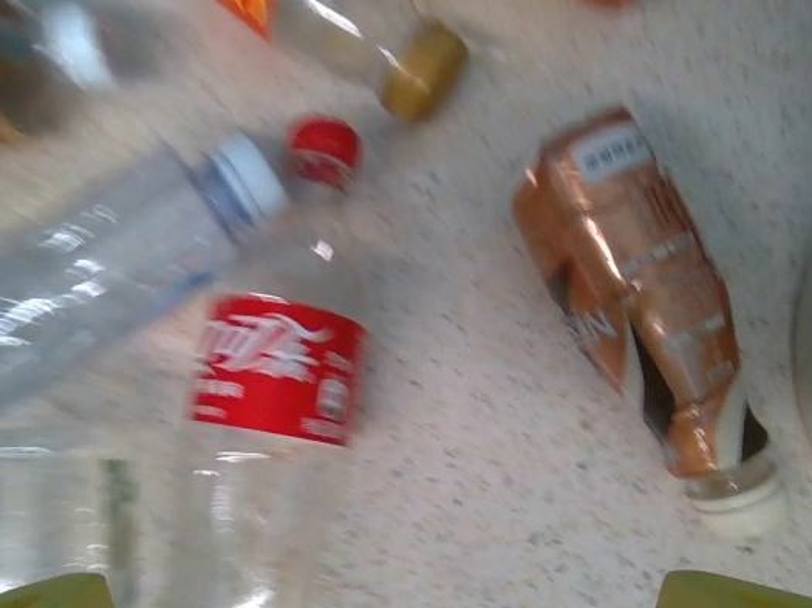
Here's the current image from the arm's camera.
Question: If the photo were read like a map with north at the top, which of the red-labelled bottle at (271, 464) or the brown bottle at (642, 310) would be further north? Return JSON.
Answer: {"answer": "the brown bottle"}

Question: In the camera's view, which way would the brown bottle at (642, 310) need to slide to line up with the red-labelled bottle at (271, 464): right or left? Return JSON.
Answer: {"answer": "left"}

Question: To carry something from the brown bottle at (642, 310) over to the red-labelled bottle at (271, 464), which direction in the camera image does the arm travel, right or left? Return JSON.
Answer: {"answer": "left"}

